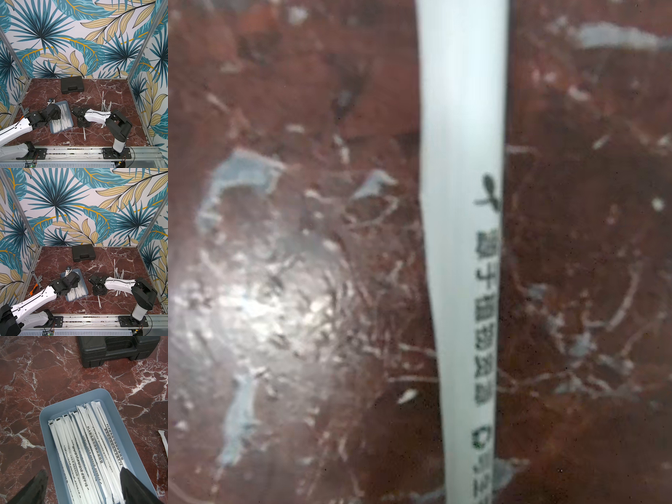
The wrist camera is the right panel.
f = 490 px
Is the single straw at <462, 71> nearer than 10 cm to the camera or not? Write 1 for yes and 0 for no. 1
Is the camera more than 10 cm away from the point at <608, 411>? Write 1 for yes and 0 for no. 0
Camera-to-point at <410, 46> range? 6.9 cm
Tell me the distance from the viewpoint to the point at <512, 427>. 8.5 cm
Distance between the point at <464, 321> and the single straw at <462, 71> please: 3.5 cm
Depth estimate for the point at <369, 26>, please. 6.9 cm
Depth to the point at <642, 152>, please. 6.9 cm
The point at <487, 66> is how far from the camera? 6.8 cm
